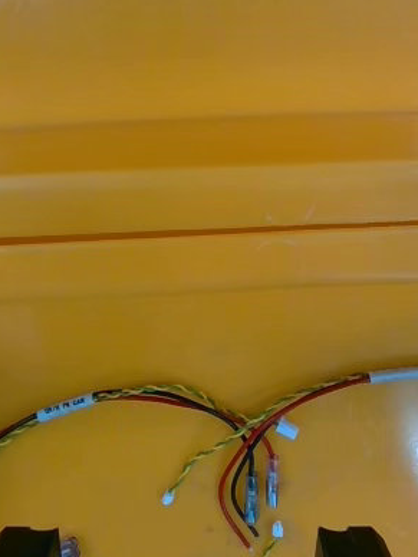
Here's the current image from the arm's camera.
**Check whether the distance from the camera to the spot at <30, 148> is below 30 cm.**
yes

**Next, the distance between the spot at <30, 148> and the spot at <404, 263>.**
10.6 cm

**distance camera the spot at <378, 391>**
22.8 cm

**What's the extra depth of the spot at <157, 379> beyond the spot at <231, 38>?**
4.3 cm

